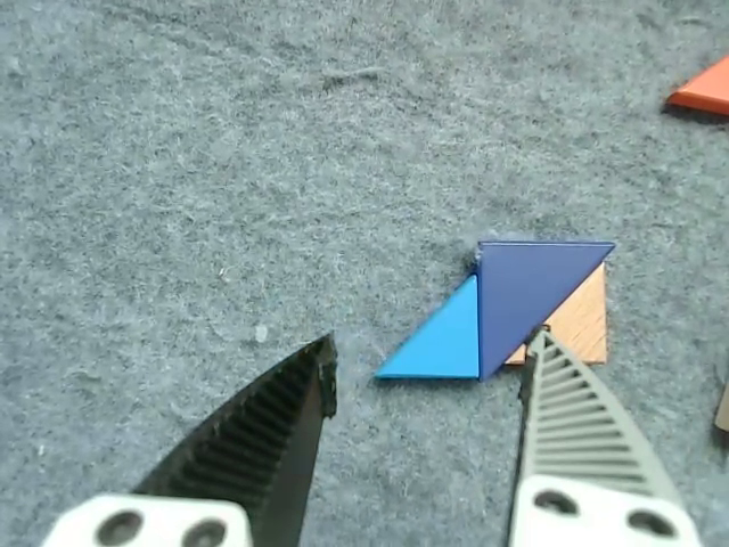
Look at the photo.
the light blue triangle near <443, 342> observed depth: 0.170 m
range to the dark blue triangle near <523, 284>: 0.173 m
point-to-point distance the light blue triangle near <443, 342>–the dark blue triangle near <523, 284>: 0.033 m
